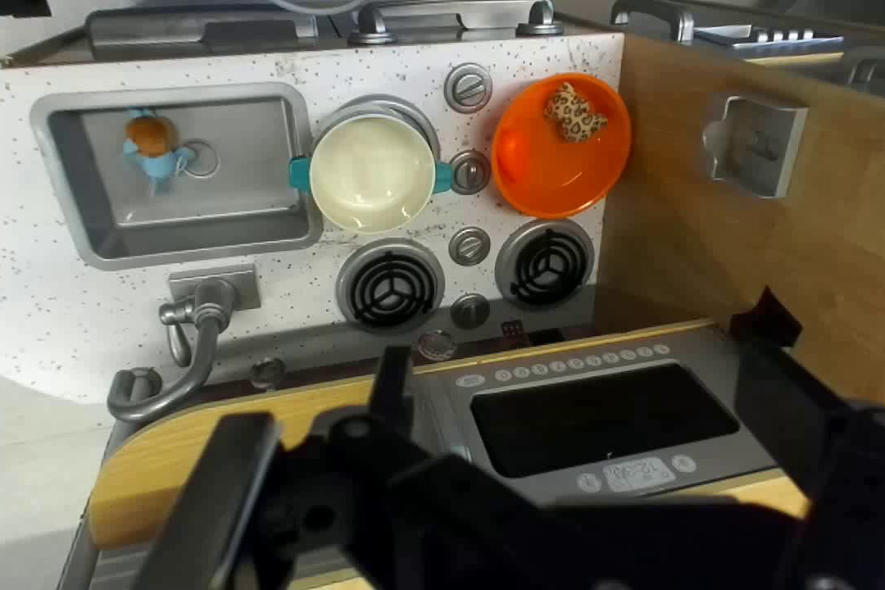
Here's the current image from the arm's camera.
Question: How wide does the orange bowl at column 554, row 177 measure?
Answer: approx. 15.9 centimeters

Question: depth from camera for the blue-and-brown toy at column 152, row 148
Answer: approx. 63.2 centimeters

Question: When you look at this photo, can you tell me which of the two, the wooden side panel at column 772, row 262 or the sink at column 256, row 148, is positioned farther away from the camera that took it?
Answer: the sink

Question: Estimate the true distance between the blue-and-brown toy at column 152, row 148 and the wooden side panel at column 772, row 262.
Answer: approx. 61.7 centimeters

